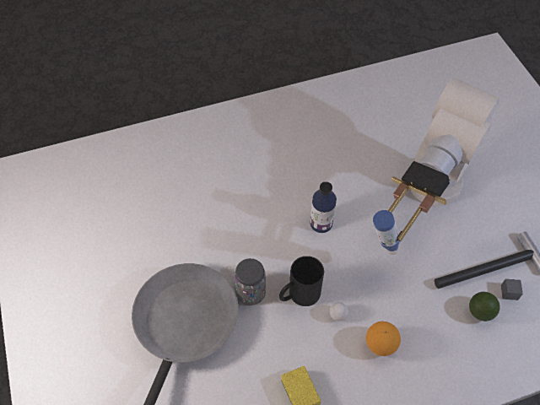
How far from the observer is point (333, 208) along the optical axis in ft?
4.968

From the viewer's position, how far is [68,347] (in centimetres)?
142.6

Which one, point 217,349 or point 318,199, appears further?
point 318,199

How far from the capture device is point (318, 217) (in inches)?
60.31

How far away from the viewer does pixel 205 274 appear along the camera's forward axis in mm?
1495

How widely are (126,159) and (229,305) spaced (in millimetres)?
526

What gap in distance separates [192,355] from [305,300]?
280 millimetres

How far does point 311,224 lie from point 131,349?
524mm

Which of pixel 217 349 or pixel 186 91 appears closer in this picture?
pixel 217 349

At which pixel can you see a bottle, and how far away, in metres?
(323,208), 1.495 metres

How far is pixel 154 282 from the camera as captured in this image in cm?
147.9

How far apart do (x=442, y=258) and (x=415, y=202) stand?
0.169m

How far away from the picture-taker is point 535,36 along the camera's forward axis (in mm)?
2856

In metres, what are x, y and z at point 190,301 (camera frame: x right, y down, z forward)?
(-0.186, 0.232, 1.483)

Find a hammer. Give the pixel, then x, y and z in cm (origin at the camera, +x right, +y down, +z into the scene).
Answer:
[495, 264], at (53.8, 14.8, 151.2)

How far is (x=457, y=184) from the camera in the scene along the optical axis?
162.8cm

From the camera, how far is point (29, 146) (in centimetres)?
251.3

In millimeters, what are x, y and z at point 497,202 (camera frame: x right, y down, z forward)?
(588, -1, 1640)
